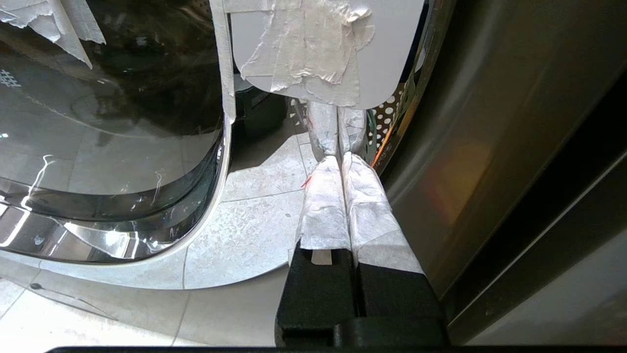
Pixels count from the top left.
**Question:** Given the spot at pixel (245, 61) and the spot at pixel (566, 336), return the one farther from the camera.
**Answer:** spot at pixel (566, 336)

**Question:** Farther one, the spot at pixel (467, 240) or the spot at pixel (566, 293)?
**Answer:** spot at pixel (467, 240)

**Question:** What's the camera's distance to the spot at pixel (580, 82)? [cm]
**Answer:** 12.3

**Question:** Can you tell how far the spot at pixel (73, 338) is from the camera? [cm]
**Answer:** 56.6

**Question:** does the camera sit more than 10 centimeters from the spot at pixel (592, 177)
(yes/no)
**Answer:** Yes.

